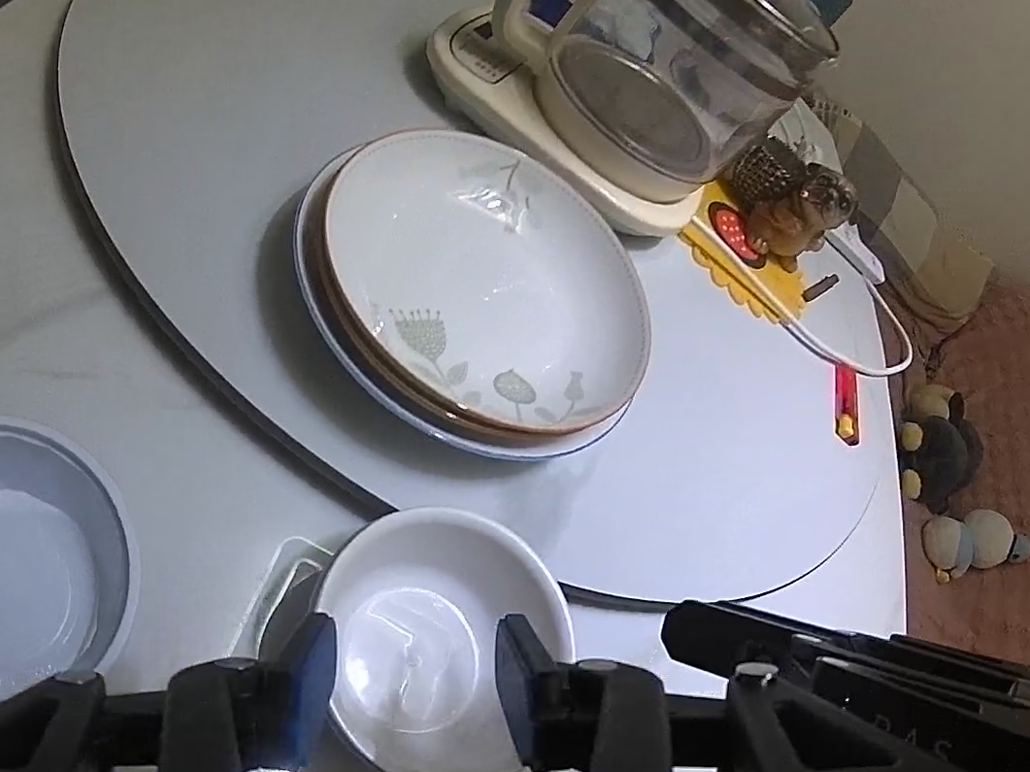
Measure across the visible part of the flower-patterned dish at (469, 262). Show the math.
Actual size ≈ 18.2 cm
Edges: (357, 151), (616, 411)
Size in the image = √((616 - 357)² + (411 - 151)²) = 367 px
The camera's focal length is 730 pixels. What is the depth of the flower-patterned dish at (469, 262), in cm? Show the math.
Depth = focal length × actual size / size in the image = 730 × 18.2 / 367 = 36.2 cm
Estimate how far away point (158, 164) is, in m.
0.356
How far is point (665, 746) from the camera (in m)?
0.082
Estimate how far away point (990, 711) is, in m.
0.105
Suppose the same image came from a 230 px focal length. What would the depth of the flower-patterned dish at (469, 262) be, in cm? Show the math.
Depth = focal length × actual size / size in the image = 230 × 18.2 / 367 = 11.4 cm
